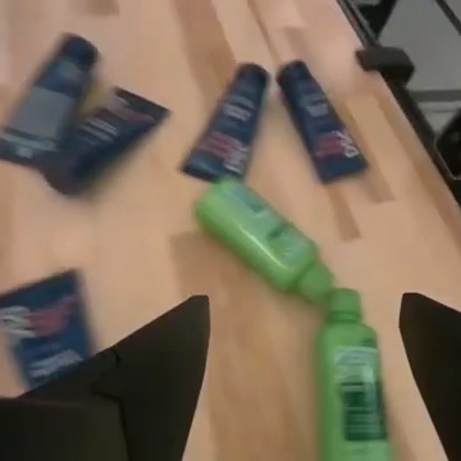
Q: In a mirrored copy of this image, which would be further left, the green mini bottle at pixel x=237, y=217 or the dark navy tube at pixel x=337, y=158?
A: the dark navy tube
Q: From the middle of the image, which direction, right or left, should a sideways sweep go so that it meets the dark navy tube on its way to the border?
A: right
